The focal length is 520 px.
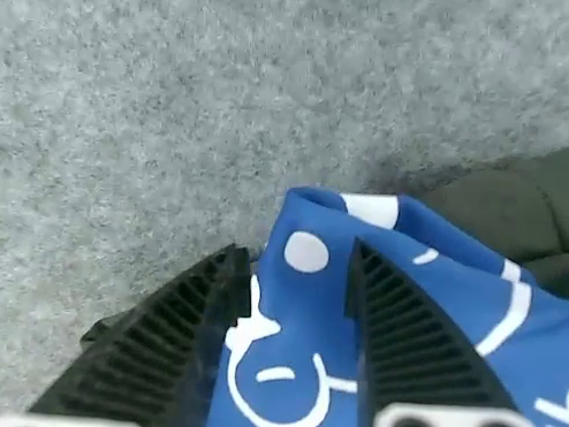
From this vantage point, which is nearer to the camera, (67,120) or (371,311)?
(371,311)

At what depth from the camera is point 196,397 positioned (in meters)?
0.099

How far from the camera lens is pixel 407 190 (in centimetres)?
17.2

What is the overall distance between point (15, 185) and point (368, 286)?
0.385 ft

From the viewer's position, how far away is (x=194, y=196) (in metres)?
0.169

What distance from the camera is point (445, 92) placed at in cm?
16.1

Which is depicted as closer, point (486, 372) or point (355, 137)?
point (486, 372)

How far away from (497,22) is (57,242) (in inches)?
6.05

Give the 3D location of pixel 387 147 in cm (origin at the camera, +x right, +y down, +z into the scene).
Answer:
(3.3, -2.1, 16.6)

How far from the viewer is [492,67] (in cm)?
15.8

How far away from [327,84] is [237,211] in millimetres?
50

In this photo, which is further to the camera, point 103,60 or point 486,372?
point 103,60

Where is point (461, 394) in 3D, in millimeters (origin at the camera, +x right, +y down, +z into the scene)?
(28, 29, 86)

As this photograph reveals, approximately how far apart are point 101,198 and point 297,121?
0.067m

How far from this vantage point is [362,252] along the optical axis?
0.124 meters

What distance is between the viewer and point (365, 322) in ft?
0.340

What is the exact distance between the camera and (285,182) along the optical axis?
16.9cm
